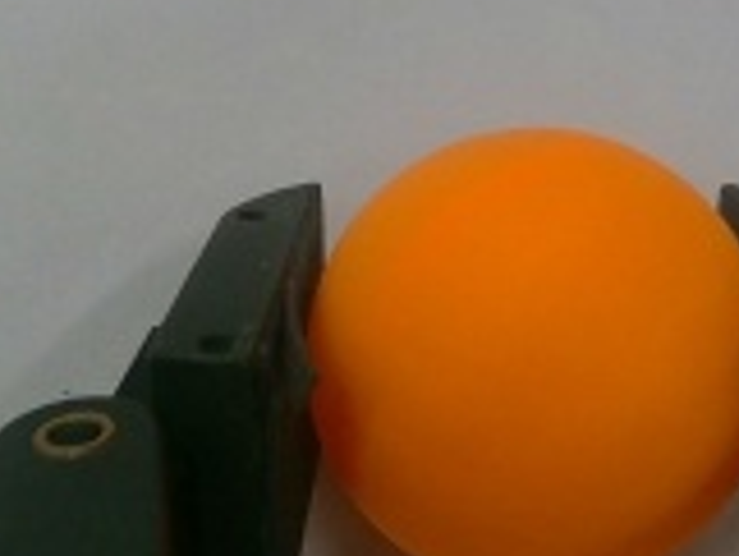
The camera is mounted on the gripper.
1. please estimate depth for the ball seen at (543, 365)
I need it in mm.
72mm
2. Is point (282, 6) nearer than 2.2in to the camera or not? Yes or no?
no
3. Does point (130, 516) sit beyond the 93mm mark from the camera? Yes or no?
no
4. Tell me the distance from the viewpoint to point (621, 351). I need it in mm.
72mm
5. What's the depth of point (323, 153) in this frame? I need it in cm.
12.3cm
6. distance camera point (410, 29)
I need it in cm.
13.1cm
